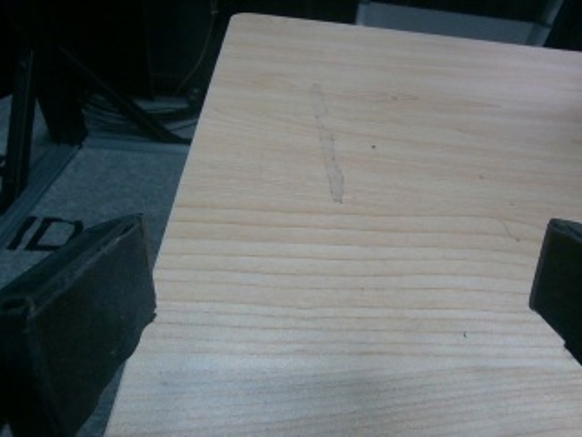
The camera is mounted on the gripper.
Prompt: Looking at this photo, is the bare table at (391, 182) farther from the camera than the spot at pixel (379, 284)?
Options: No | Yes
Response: Yes

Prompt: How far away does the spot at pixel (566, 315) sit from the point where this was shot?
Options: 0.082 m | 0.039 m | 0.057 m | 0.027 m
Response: 0.082 m

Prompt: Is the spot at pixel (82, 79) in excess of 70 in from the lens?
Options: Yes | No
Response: No

